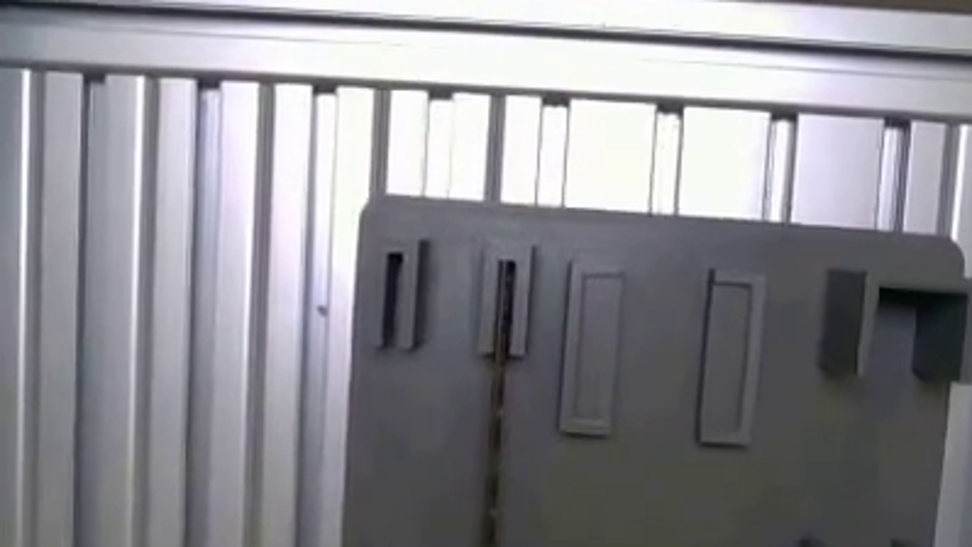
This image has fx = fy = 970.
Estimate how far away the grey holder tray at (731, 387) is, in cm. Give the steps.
Physical span: about 20.5 cm
Opposite edges: (344, 497), (931, 538)
Span in the image = sqrt((931 - 344)^2 + (538 - 497)^2) = 588 px
Depth = focal length * physical span / span in the image = 970 * 20.5 / 588 = 33.8 cm
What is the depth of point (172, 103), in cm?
33.1
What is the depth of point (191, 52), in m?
0.329
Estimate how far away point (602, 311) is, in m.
0.321
